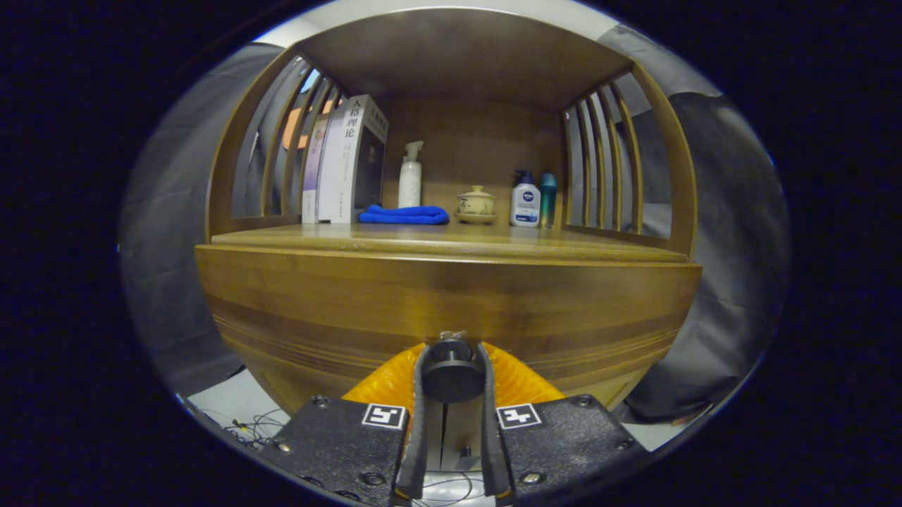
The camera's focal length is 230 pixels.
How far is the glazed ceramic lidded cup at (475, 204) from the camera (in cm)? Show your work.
Actual span ≈ 6.8 cm
Edge pixels: (457, 203), (494, 205)
Apparent span = sqrt((494 - 457)^2 + (205 - 203)^2) = 37 px
Depth = focal length * actual span / apparent span = 230 * 6.8 / 37 = 42.3 cm
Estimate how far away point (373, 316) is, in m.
0.139
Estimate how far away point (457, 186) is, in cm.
47.4
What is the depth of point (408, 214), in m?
0.343
